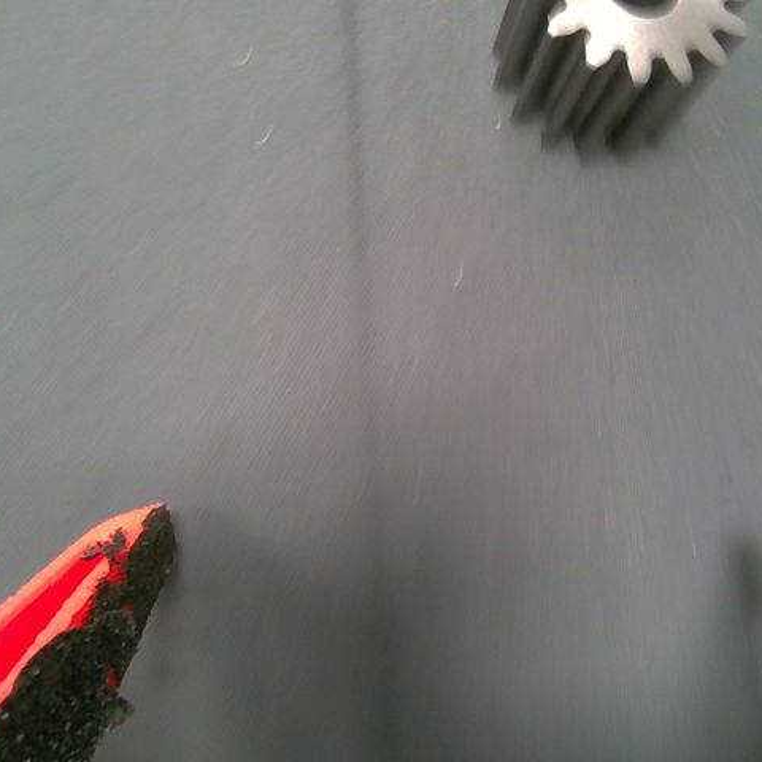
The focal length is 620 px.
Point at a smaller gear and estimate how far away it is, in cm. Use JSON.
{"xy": [618, 65], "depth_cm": 11.1}
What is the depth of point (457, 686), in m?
0.111
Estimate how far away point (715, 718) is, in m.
0.117
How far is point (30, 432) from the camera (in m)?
0.108
